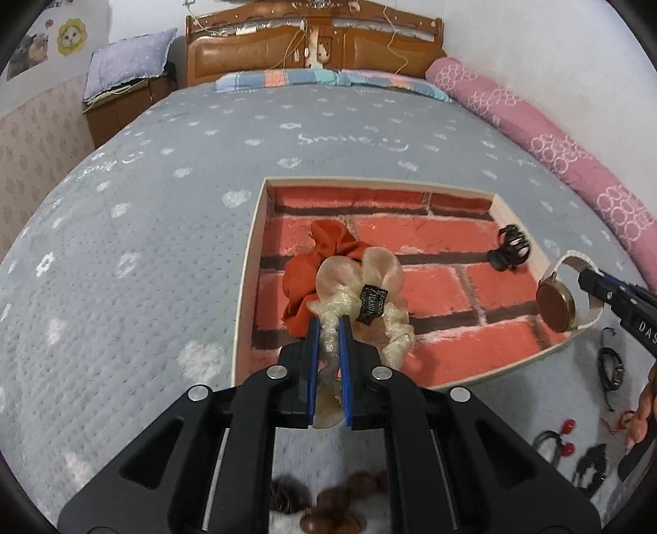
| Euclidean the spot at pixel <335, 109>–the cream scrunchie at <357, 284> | 72.1 centimeters. |
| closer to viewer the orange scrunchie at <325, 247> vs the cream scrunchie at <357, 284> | The cream scrunchie. |
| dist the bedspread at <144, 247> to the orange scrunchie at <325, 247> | 21.7 centimeters. |
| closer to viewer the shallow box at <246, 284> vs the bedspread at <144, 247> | The shallow box. |
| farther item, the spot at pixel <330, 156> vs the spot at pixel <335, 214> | The spot at pixel <330, 156>. |
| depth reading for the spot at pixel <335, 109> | 67.7 centimeters. |
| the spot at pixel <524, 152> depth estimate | 67.0 centimeters. |
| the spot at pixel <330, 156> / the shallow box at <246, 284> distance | 31.0 centimeters. |
